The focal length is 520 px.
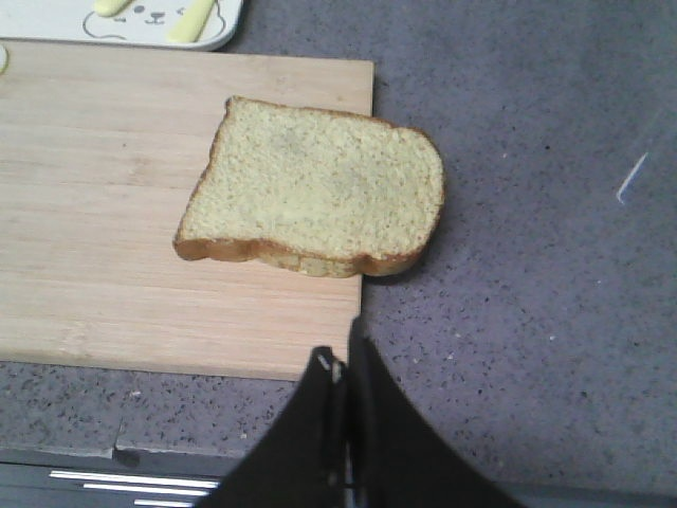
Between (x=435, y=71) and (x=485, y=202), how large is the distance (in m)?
0.127

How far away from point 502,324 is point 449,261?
4.7cm

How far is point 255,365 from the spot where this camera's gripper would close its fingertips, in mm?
152

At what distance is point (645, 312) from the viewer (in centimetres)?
29.3

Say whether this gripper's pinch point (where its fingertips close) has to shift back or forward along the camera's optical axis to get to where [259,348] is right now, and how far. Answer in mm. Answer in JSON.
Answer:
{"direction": "forward", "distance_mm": 148}

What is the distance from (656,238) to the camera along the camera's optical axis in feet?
1.049

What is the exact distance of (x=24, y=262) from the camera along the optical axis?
0.290 m

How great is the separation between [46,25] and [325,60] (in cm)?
23.4

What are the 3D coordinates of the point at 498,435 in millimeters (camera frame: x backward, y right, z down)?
(-257, 80, 95)

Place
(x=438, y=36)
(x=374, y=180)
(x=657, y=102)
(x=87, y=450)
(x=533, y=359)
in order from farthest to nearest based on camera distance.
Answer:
(x=438, y=36) → (x=657, y=102) → (x=374, y=180) → (x=533, y=359) → (x=87, y=450)

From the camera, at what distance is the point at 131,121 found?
349 millimetres

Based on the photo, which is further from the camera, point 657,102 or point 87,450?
point 657,102

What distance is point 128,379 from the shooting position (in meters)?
0.272

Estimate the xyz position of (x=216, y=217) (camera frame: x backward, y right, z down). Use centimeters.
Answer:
(-28.8, -6.6, -1.3)

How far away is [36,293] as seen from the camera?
0.919ft

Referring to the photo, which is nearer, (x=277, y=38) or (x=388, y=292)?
(x=388, y=292)

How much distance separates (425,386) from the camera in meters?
0.270

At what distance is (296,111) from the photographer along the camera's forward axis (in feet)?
1.089

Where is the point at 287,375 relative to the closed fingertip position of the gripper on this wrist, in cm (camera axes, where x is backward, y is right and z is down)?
(-14.4, -2.7, 3.5)

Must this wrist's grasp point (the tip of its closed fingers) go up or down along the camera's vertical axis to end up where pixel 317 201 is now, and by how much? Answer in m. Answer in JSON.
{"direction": "up", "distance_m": 0.055}

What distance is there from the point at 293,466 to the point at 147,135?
313 millimetres

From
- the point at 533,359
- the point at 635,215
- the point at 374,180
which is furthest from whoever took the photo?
the point at 635,215

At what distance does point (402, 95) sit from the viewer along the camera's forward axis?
1.270 feet

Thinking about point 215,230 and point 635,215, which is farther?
point 635,215

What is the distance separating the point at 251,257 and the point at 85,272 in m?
0.090

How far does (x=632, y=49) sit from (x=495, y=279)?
0.252m

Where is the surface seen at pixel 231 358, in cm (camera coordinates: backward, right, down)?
(-26.1, -5.2, 5.8)
